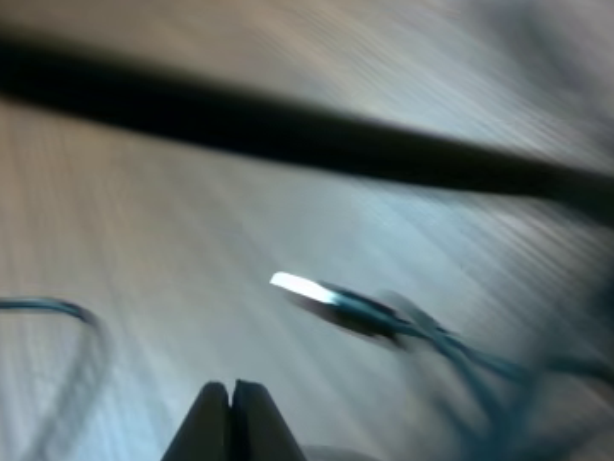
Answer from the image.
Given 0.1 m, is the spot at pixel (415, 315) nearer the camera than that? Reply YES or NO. NO.
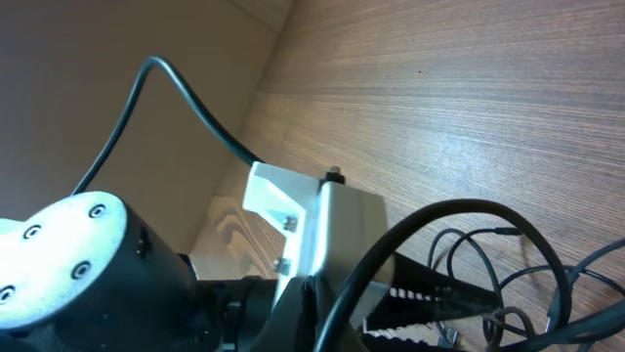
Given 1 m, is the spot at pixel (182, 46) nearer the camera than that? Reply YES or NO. YES.
